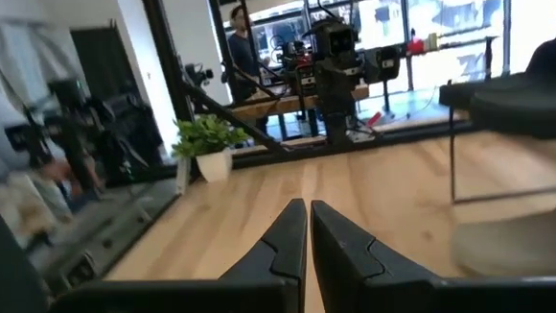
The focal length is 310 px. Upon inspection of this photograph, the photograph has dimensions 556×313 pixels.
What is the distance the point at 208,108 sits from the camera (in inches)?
31.10

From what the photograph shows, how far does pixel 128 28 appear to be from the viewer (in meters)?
3.46

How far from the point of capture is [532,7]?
12.762 feet

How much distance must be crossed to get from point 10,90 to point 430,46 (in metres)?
4.84

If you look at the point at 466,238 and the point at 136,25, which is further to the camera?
the point at 136,25

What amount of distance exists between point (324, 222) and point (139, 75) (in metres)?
3.82

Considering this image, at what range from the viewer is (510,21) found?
405.3cm

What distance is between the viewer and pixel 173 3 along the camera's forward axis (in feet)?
12.00

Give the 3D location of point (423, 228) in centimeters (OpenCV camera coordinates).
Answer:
(18.9, 9.4, 40.1)

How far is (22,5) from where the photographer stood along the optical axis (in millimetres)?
2957

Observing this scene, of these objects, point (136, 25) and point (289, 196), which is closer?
point (289, 196)

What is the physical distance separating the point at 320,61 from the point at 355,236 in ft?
1.68

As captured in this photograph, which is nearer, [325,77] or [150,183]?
[325,77]

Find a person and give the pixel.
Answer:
(240, 36)

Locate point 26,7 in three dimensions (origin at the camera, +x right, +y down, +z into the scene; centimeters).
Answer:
(-236.2, -140.0, 298.0)

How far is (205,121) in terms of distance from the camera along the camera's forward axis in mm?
726

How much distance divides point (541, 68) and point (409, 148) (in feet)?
1.22

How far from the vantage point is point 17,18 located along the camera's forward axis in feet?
9.27
